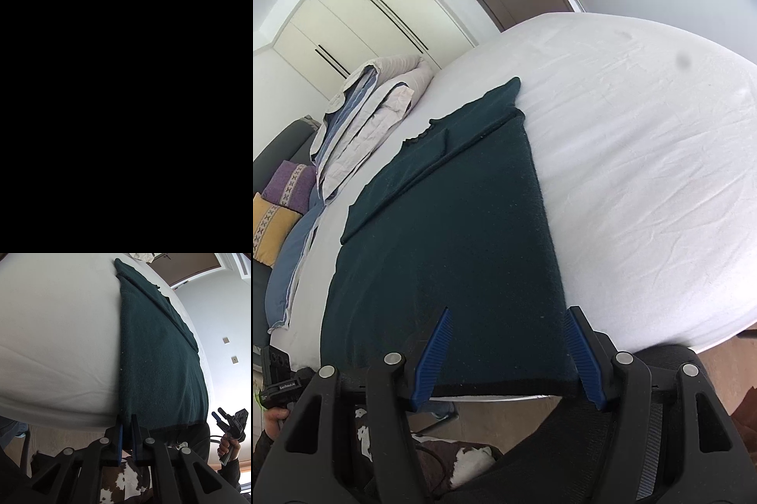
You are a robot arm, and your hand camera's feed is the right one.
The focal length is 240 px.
Query: Is it the folded duvet near (371,116) or the point at (619,227) that's closer to the camera? Tell me briefly.
Result: Closer: the point at (619,227)
Query: Tell me how far into the scene the point at (369,109) sits, measured from the camera. Report lengths in cm. Tell me briefly.
Result: 75.1 centimetres from the camera.
Query: What's the depth to the bed near (669,174)? Report lengths in cm. Answer in a sentence.
Result: I'd say 15.3 centimetres.
Query: Give the depth of the point at (440,300) relative to the camera. Report lengths in cm. Tell me briefly.
Result: 22.0 centimetres, roughly.
Query: Which sits in front relative to the camera, the point at (531,116) or the point at (651,179)? Tell me briefly.
Result: Going with the point at (651,179).
Query: is the point at (567,398) nearer to camera compared to the point at (425,170)
Result: Yes.
